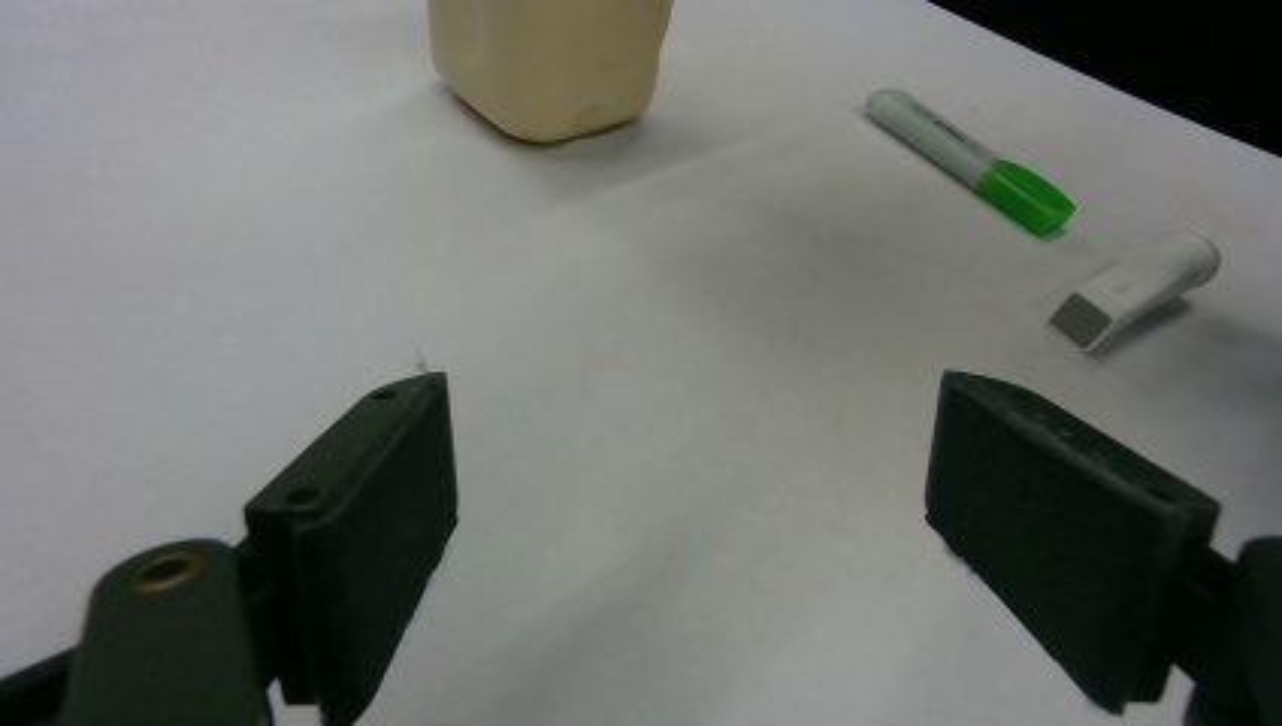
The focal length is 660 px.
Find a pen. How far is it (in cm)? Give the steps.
Position in the image: (999, 179)
Edge pixels: (871, 95), (1062, 222)
Size in pixels = sqrt((1062 - 871)^2 + (222 - 95)^2) = 229 px
True size: about 12.0 cm
Distance from the camera = focal length * true size / size in pixels = 660 * 12.0 / 229 = 34.6 cm
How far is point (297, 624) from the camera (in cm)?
6.4
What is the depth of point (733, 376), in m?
0.21
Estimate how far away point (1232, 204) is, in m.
0.37
